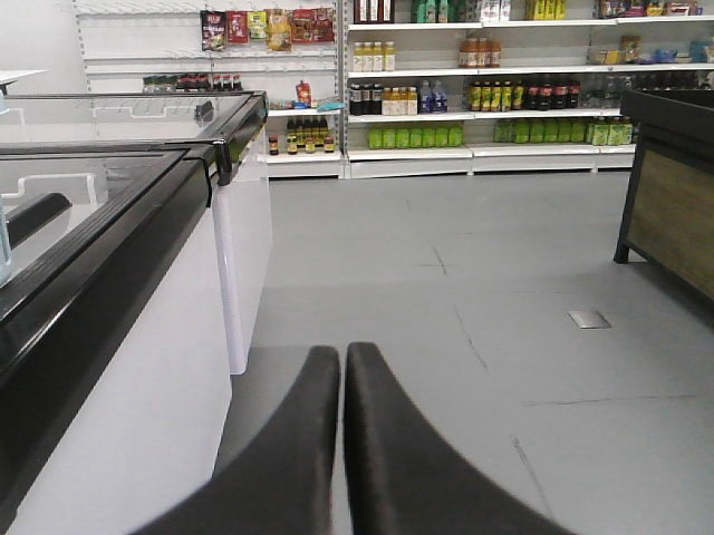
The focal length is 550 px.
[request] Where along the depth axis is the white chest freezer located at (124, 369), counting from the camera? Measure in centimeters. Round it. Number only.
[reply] 54
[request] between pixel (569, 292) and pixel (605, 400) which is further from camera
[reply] pixel (569, 292)
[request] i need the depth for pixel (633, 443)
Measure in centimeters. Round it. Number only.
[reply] 144
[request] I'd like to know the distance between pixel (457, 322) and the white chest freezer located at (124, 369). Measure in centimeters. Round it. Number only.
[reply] 163
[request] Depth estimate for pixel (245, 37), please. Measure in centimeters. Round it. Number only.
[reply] 390
